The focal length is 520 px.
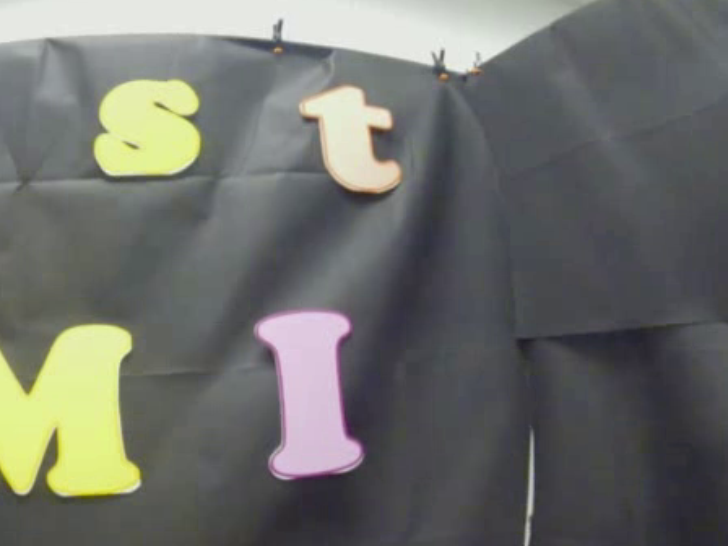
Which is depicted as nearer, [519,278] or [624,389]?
[624,389]

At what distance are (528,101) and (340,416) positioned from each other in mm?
812

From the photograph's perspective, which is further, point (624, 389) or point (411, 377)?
point (411, 377)

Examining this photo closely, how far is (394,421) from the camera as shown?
0.870 meters

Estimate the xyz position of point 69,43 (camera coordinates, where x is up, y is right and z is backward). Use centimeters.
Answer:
(62.1, -56.1, -89.4)

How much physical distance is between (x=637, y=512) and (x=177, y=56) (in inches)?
50.67

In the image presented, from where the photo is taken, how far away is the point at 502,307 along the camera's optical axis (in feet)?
3.260

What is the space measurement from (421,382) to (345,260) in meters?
0.278

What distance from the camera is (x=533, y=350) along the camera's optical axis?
94.7 cm

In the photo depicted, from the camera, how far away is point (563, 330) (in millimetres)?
894

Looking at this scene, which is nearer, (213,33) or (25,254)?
(25,254)

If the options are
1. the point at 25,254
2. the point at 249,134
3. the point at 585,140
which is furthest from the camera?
the point at 249,134

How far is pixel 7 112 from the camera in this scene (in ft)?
2.633

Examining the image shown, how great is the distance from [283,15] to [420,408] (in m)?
1.055

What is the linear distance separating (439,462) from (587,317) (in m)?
0.394

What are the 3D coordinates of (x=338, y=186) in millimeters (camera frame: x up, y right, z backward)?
(190, -41, -986)

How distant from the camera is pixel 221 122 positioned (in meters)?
0.965

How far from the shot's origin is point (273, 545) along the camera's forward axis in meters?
0.730

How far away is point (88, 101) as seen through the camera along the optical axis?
0.874 meters

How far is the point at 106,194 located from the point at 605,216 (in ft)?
2.810

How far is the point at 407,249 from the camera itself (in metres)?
0.960

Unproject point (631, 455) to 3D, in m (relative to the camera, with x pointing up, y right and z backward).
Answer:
(-0.295, 0.455, -0.724)

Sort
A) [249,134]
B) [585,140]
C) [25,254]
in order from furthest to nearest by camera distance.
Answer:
[249,134] > [585,140] > [25,254]
